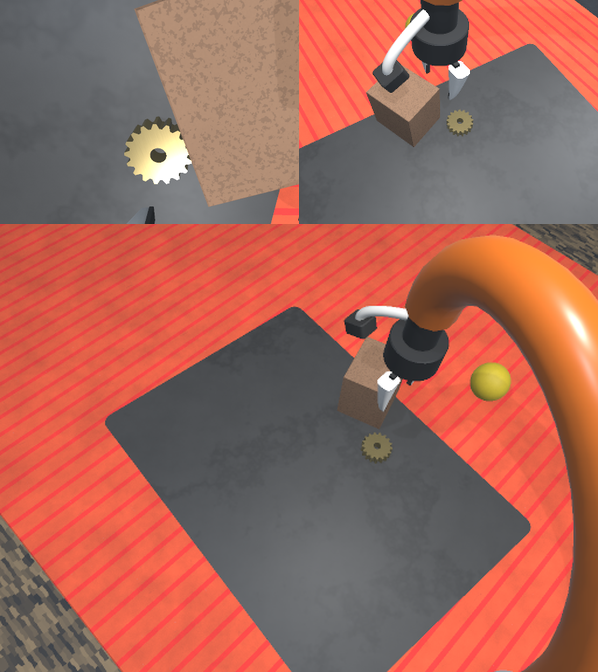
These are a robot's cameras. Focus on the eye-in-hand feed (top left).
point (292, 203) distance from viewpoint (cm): 20.6
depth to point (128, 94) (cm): 20.0
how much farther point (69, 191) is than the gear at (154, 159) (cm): 3.9
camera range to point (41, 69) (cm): 20.6
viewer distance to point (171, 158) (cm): 19.4
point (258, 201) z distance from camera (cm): 21.0
